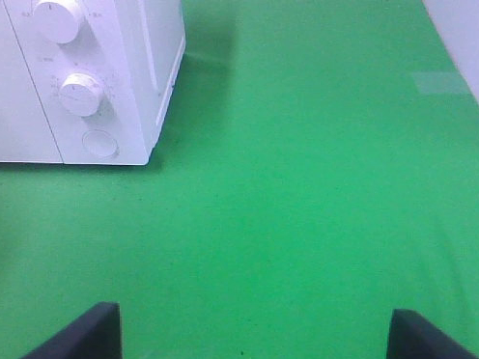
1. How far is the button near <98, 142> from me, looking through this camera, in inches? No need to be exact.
It's about 20 in away.
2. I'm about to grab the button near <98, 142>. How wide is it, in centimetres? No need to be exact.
Maybe 3 cm.
